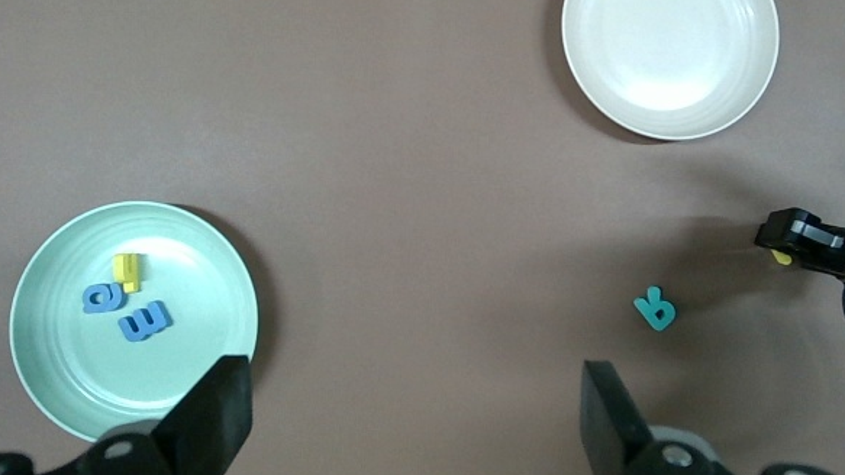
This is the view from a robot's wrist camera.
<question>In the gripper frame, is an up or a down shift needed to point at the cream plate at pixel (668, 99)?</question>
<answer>up</answer>
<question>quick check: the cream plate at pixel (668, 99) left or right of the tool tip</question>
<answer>right</answer>
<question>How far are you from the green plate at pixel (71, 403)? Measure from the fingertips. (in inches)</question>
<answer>17.5</answer>
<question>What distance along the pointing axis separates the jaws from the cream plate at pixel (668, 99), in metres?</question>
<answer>0.361</answer>
